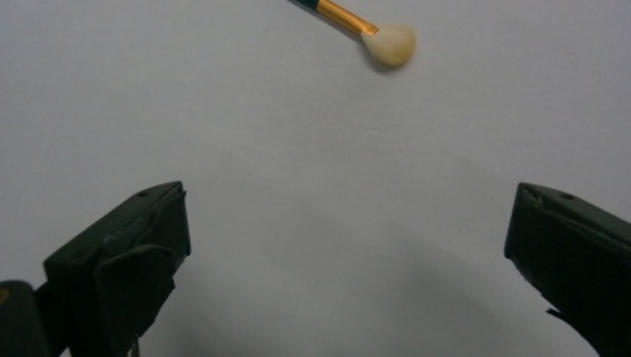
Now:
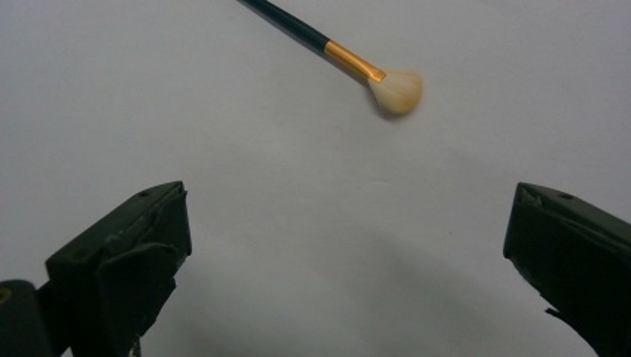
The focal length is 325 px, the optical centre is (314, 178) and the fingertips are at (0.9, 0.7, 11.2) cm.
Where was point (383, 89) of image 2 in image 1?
[376, 42]
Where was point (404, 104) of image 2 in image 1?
[397, 56]
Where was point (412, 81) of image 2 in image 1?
[406, 34]
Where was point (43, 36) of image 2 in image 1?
out of view
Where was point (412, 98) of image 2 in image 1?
[406, 51]
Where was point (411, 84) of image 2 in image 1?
[404, 37]
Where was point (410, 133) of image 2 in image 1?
[403, 84]
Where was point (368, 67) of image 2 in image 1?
[361, 22]
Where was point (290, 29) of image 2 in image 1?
out of view
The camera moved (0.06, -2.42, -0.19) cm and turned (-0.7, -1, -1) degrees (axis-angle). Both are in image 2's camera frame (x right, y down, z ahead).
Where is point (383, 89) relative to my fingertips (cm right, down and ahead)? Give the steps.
Match in image 1: (376, 42)
Lens distortion: small
Corrected for the turn = (376, 42) rotated by (0.7, 1, 1) degrees = (385, 38)
Parallax in y = 38 - 89 = -51 px
Pixels from centre = 38 - 178 = -140 px
Depth = (focal length * move down - pixels from centre * move ahead) / parallax = (325 * (-2.42) - (-140) * (-0.19)) / (-51) = (-786.5 - 26.6) / (-51) = -813.1 / (-51) = 15.9 cm
Right of the camera = (x - centre x) * depth / focal length = (383 - 314) * 15.9 / 325 = 3.4 cm
Down from the camera = (y - centre y) * depth / focal length = (89 - 178) * 15.9 / 325 = -4.4 cm
From the fingertips = (right, down, depth) - fingertips = (3.4, -4.4, 15.9) - (0.9, 0.7, 11.2) = (2.5, -5.1, 4.7) cm
Would the fingertips close on that exact spot? no
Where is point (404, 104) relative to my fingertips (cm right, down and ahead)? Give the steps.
Match in image 1: (397, 56)
Lens distortion: small
Corrected for the turn = (397, 56) rotated by (0.7, 1, 1) degrees = (406, 52)
Parallax in y = 52 - 104 = -52 px
Pixels from centre = 52 - 178 = -126 px
Depth = (focal length * move down - pixels from centre * move ahead) / parallax = (325 * (-2.42) - (-126) * (-0.19)) / (-52) = (-786.5 - 23.94) / (-52) = -810.44 / (-52) = 15.6 cm
Right of the camera = (x - centre x) * depth / focal length = (404 - 314) * 15.6 / 325 = 4.3 cm
Down from the camera = (y - centre y) * depth / focal length = (104 - 178) * 15.6 / 325 = -3.6 cm
From the fingertips = (right, down, depth) - fingertips = (4.3, -3.6, 15.6) - (0.9, 0.7, 11.2) = (3.4, -4.3, 4.4) cm
Would the fingertips close on that exact spot? no
